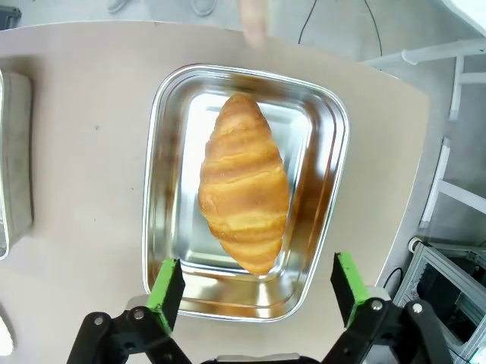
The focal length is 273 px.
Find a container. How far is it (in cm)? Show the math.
Pixel: (323, 145)
Opposite edges: (144, 183), (332, 206)
Span in pixels = sqrt((332 - 144)**2 + (206 - 183)**2) = 189 px
True span ~ 12.7 cm
Depth = focal length * true span / span in pixels = 273 * 12.7 / 189 = 18.3 cm
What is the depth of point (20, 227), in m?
0.200
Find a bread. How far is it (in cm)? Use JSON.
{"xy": [243, 183], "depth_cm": 18.0}
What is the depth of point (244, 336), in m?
0.279
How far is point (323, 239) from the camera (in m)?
0.186
